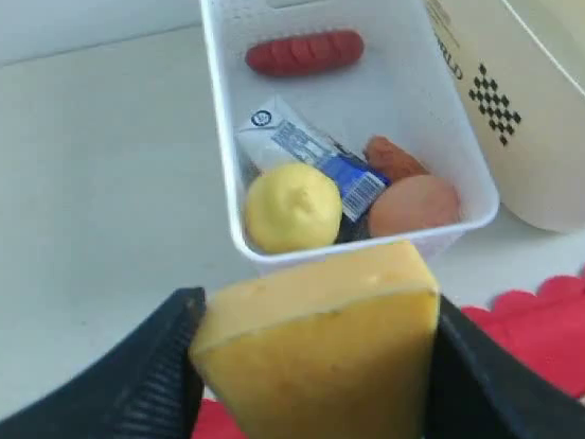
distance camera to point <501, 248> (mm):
363
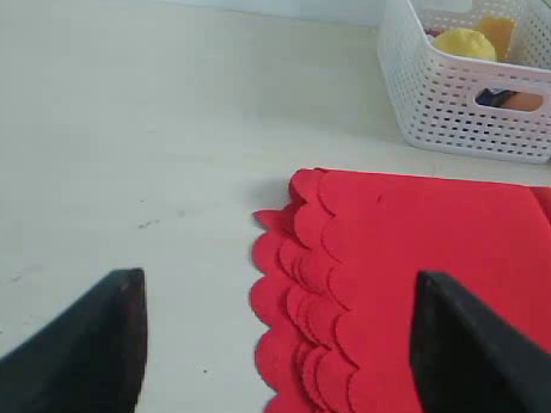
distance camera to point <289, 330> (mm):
330
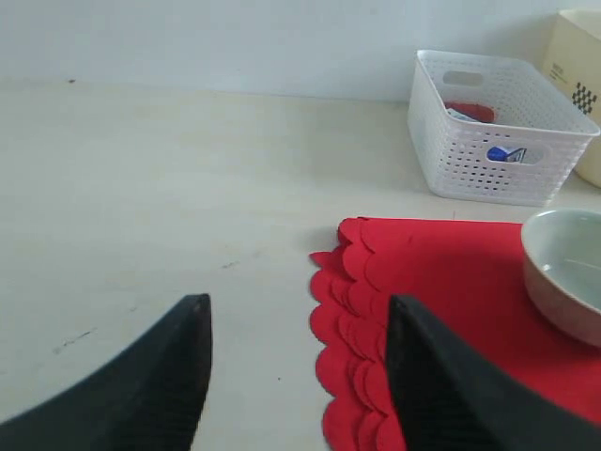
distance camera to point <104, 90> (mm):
632
